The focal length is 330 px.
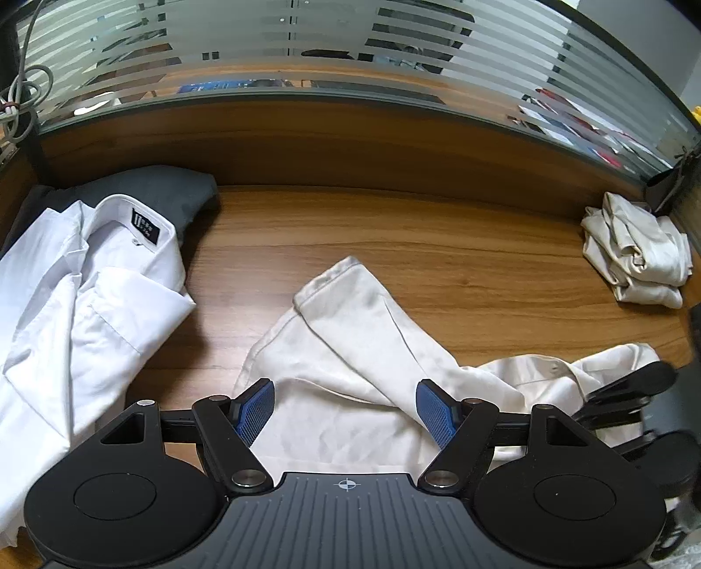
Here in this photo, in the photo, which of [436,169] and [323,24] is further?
[436,169]

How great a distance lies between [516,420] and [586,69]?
52.3 cm

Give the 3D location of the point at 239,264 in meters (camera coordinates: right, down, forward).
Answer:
(-0.114, -0.033, 0.324)

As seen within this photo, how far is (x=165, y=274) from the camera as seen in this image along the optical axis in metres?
0.233

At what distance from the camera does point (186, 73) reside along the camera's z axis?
0.856ft

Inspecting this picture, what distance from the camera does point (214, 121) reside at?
0.307 m

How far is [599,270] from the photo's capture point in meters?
0.396

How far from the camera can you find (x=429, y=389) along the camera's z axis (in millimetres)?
119

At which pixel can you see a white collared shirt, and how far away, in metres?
(83,289), 0.219 metres

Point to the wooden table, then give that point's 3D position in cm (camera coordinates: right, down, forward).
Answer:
(438, 245), at (10.4, -6.0, 37.4)

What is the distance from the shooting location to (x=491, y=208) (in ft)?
1.414

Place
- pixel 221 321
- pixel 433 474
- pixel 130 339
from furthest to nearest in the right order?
pixel 221 321, pixel 130 339, pixel 433 474

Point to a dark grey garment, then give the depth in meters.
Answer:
(175, 188), 0.314 meters

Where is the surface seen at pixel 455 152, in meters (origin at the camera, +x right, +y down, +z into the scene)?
(0.131, -0.178, 0.365)

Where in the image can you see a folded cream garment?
(635, 254)

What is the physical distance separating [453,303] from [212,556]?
0.326 metres

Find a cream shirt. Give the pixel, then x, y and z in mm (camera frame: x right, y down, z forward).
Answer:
(351,350), at (1, 45, 269)

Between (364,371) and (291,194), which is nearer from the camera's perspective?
(364,371)

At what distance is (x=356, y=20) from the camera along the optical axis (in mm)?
257

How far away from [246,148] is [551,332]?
41.8 cm

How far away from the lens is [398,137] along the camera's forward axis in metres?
0.346

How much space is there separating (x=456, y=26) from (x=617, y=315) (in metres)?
0.448
